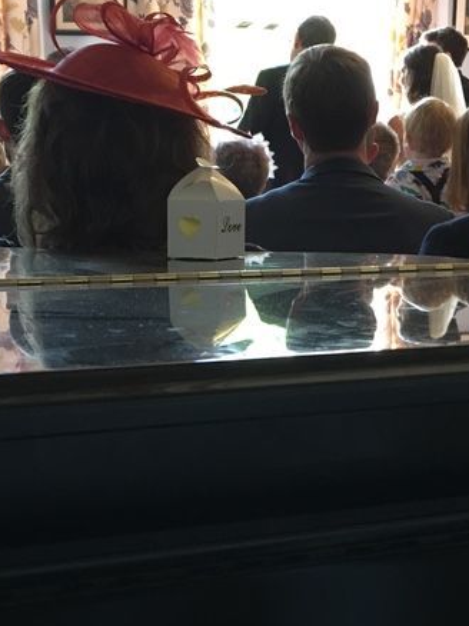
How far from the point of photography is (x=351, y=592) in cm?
87

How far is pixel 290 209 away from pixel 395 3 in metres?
5.28

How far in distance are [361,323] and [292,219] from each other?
2280 mm

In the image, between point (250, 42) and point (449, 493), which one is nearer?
point (449, 493)

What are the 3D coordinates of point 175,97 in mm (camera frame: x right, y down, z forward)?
(-101, -367, 2274)

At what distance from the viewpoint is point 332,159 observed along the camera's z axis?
3419 millimetres

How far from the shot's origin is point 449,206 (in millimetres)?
4278

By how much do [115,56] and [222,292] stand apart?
1.01 metres

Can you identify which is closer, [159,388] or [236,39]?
[159,388]

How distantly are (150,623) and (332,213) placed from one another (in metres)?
2.55

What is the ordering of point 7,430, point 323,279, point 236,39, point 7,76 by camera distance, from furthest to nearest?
point 236,39
point 7,76
point 323,279
point 7,430

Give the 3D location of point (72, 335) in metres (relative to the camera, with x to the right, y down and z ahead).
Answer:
(-0.12, 0.02, 0.96)

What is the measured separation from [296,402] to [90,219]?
161 centimetres

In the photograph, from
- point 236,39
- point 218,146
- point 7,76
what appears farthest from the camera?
point 236,39

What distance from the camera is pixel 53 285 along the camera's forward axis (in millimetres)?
1540

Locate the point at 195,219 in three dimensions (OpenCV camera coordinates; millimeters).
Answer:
(-60, -143, 2031)

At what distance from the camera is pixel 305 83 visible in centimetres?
345

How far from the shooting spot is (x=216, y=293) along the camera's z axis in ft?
4.44

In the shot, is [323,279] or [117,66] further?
[117,66]

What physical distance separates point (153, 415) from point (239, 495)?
0.33 ft

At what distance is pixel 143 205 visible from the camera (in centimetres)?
235

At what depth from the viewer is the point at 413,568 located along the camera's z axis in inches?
34.6

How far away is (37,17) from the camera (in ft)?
24.5
